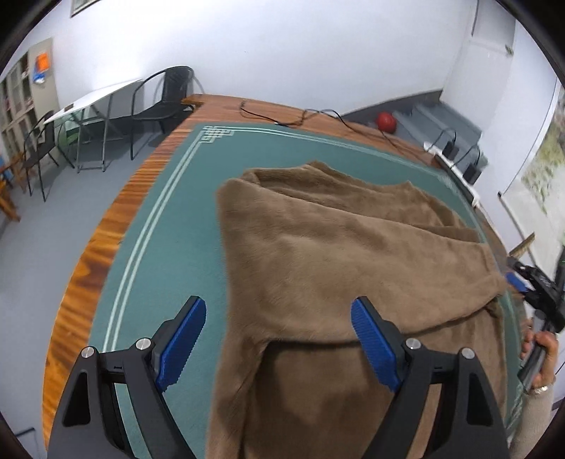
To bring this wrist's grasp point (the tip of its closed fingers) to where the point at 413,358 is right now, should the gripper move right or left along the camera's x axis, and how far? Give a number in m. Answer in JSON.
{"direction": "right", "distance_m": 0.051}

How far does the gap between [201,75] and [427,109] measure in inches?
78.68

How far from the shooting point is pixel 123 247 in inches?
9.08

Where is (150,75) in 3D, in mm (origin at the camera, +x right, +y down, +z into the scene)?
(-1146, -1470, 1272)

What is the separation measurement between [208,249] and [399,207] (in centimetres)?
30.4

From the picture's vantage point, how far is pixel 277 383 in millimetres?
161

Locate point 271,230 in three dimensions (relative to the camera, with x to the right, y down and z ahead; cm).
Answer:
(-0.8, -0.8, 22.5)

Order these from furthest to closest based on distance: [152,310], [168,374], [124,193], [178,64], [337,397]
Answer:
[178,64] → [124,193] → [152,310] → [337,397] → [168,374]

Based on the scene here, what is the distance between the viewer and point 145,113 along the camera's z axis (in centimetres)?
130.8

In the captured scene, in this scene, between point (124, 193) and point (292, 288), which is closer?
point (292, 288)

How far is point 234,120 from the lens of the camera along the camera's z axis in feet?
1.594

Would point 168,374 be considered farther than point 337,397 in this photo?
No

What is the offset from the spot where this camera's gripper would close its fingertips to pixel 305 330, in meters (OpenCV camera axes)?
(0.023, 0.045, 0.045)

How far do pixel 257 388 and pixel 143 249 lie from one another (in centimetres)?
20.7

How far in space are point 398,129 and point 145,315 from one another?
6.526 ft

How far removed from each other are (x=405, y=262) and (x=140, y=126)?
8.229 feet

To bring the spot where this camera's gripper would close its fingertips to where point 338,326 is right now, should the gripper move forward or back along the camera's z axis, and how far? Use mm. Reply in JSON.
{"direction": "forward", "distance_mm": 50}

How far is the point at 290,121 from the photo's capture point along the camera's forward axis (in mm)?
522

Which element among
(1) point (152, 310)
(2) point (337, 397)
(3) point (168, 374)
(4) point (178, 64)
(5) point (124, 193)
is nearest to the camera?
(3) point (168, 374)

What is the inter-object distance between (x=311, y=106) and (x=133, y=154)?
164.1cm

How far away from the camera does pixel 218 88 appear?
1.467 meters

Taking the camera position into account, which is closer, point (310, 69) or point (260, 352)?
point (260, 352)

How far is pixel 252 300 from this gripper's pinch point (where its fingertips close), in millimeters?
61

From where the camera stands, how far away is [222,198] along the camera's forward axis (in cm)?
23.9

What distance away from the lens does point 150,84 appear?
4.391ft

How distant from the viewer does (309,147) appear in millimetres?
434

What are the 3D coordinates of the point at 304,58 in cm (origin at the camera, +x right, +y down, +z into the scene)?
(20.3, -138.4, 123.7)
